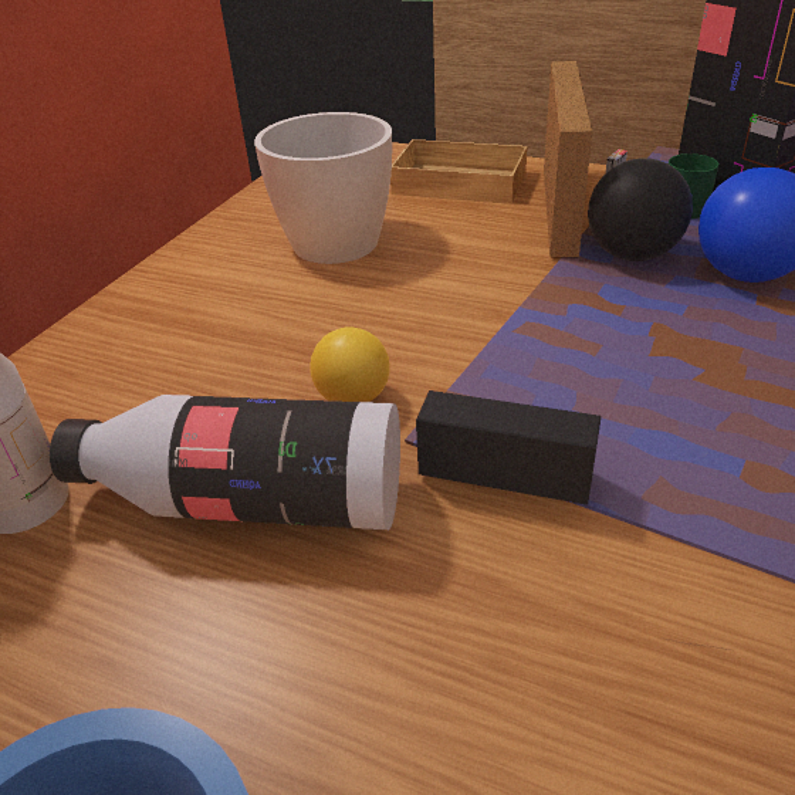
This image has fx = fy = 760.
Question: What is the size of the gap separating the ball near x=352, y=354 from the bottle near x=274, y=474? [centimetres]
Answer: approx. 3.2 centimeters

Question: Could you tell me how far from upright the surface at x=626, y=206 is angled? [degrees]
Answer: approx. 26°

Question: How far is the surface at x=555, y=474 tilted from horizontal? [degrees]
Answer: approx. 90°

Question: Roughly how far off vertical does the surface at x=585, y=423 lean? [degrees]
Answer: approx. 90°

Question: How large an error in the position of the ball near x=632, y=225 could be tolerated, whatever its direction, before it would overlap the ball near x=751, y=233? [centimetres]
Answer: approx. 0.6 centimeters

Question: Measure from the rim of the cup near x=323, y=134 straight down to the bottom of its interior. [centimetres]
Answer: approx. 7.8 centimeters

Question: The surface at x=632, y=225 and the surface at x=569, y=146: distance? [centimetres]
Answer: approx. 6.3 centimeters

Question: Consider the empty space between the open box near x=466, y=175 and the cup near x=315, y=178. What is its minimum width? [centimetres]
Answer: approx. 5.4 centimeters

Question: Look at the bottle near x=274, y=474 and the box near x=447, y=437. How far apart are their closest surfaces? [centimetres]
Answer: approx. 0.9 centimeters

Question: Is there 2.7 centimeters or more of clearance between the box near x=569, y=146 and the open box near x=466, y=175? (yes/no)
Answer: no

